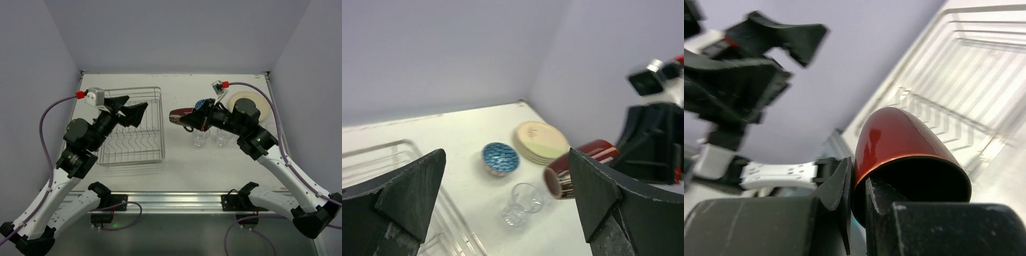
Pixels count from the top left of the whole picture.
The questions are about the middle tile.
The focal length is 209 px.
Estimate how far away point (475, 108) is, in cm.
86.4
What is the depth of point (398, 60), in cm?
55.5
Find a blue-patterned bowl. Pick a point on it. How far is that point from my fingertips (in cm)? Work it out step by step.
Where the fingertips would meet: pixel (505, 164), depth ≈ 14.8 cm
Blue-patterned bowl: pixel (500, 158), depth ≈ 65.9 cm
Ahead = object depth − fingertip depth = 65.9 − 14.8 = 51.1 cm
Right of the fingertips ≈ -4.0 cm
Down from the fingertips ≈ 6.7 cm
Distance = √(ahead² + right² + down²) = √(51.1² + (-4.0)² + 6.7²) = 51.7 cm
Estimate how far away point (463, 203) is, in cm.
53.4
